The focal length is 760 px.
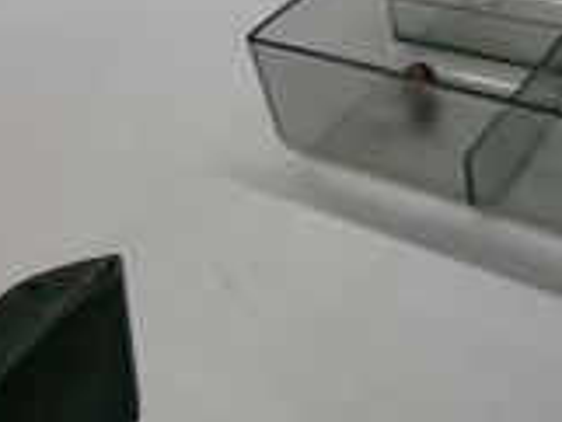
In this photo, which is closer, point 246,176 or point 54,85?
point 246,176

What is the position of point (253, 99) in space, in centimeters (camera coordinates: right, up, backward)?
(-0.8, 3.7, -25.7)

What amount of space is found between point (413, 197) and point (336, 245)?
0.026 metres

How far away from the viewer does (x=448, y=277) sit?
0.181 metres

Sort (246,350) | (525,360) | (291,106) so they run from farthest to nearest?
(291,106), (246,350), (525,360)

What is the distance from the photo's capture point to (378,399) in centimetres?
16.1

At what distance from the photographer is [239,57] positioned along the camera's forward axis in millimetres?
280

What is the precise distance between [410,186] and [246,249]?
0.152 ft

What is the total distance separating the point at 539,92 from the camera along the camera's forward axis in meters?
0.196

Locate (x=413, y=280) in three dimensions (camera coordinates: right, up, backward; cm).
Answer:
(3.3, -1.7, -18.3)

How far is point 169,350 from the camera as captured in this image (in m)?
0.185

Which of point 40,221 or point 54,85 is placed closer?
point 40,221

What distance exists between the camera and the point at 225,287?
0.645 ft

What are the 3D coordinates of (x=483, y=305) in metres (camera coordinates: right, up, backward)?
(0.047, -0.022, -0.172)

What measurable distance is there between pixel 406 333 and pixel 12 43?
0.223 meters

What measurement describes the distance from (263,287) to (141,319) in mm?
31

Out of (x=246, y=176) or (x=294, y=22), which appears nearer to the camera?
(x=294, y=22)

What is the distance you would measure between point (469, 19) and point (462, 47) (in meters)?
0.011

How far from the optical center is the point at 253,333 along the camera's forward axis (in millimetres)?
183

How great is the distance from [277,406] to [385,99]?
0.073 metres

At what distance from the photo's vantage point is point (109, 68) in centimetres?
29.3

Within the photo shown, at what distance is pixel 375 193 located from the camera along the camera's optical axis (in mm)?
210

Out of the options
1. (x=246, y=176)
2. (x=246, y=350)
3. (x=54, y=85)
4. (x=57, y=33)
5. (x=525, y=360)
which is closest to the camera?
(x=525, y=360)
